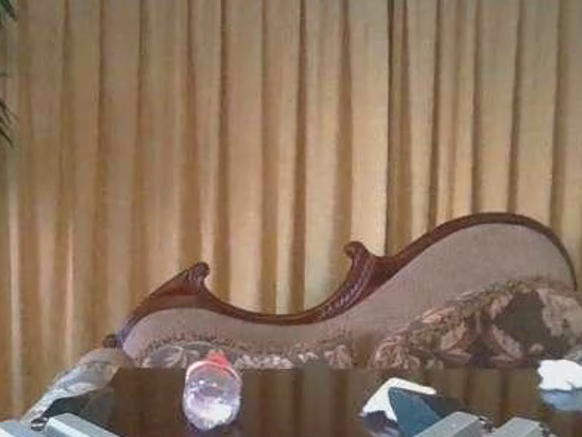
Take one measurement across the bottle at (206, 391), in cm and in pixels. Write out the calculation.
True span: about 6.4 cm
Edge pixels: (184, 391), (240, 391)
Span in pixels = 240 - 184 = 56 px
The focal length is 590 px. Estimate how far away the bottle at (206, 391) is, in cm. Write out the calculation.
Distance = focal length * true span / span in pixels = 590 * 6.4 / 56 = 67.4 cm
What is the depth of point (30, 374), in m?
2.654
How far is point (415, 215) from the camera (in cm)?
265.6
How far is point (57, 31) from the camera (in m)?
2.559
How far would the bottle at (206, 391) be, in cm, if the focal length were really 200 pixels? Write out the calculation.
Distance = focal length * true span / span in pixels = 200 * 6.4 / 56 = 22.9 cm
